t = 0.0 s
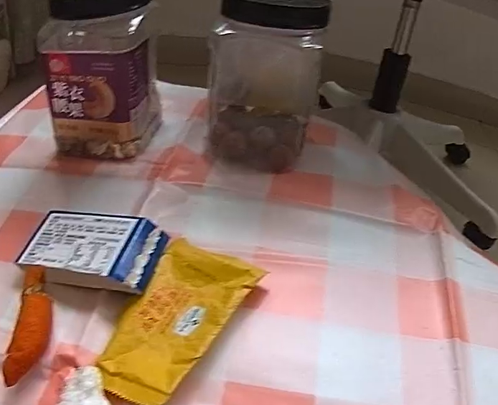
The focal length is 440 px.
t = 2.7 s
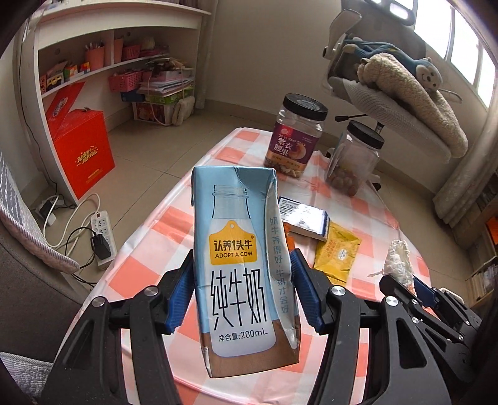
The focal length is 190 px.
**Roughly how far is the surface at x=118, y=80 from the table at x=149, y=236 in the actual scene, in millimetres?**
Approximately 1107 millimetres.

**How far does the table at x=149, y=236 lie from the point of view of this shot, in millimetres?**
Approximately 268 millimetres.

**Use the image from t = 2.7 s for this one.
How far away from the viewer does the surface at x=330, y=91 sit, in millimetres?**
Approximately 589 millimetres.

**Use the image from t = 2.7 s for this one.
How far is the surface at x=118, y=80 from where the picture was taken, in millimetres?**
Approximately 756 millimetres.

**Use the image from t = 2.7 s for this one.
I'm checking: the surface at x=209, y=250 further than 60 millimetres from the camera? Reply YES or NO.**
YES.

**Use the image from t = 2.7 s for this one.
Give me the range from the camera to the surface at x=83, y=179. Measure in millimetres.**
Approximately 583 millimetres.

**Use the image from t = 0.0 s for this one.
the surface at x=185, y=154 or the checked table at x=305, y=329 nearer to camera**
The checked table at x=305, y=329.

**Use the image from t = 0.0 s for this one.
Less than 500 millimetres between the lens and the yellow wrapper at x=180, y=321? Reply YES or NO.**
YES.

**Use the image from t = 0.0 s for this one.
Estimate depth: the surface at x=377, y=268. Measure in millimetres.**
Approximately 331 millimetres.

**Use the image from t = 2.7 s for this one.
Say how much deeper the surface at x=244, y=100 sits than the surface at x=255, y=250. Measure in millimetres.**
Approximately 1074 millimetres.

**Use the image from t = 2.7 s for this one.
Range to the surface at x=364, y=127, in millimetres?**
Approximately 350 millimetres.

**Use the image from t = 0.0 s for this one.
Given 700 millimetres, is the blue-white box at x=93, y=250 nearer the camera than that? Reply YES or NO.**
YES.

